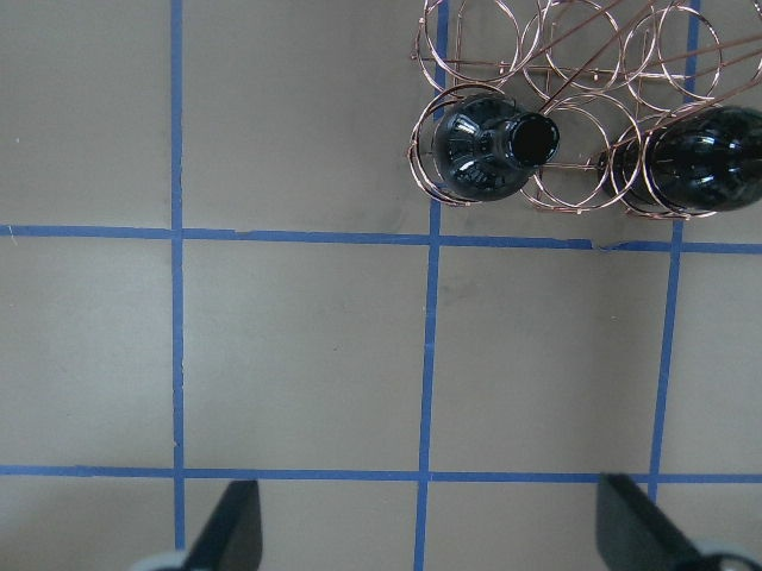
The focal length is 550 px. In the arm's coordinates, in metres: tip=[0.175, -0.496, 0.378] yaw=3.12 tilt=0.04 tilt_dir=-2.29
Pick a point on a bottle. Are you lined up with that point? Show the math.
Bottle: pixel (506, 139)
Where the gripper would land: (388, 320)
Gap right in the picture ≈ 0.053 m
Gap up in the picture ≈ 0.123 m
Picture right, in the arm's axes = (cos(yaw), sin(yaw)) = (cos(3.12), sin(3.12)) = (-1.000, 0.022)
Picture up, in the arm's axes = (-sin(yaw), cos(yaw)) = (-0.022, -1.000)
Move = gap right * picture right + gap up * picture up = 0.053 * (-1.000, 0.022) + 0.123 * (-0.022, -1.000) = (-0.056, -0.122) m
Target = tip + move = (0.175, -0.496) + (-0.056, -0.122) = (0.119, -0.618) m
Length of the move = sqrt((-0.056)^2 + (-0.122)^2) = 0.134 m
Lined up (within 0.02 m)? 0.134 >= 0.02, so no
